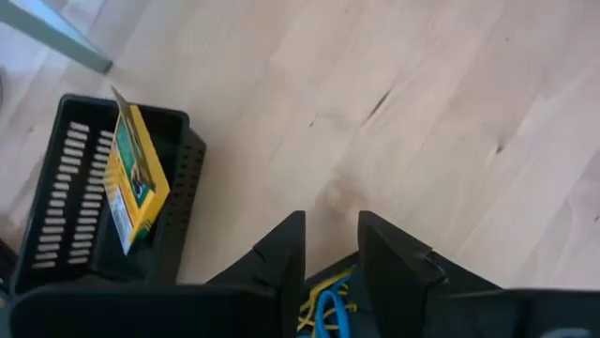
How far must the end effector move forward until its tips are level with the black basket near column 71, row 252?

11.4 centimeters

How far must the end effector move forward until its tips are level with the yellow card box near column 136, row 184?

8.7 centimeters

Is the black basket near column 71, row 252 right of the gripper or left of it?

left

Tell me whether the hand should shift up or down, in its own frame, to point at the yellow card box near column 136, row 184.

down

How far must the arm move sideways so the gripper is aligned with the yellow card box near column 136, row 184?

12.0 centimeters to the left

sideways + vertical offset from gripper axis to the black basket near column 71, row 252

20.2 centimeters to the left and 9.2 centimeters down

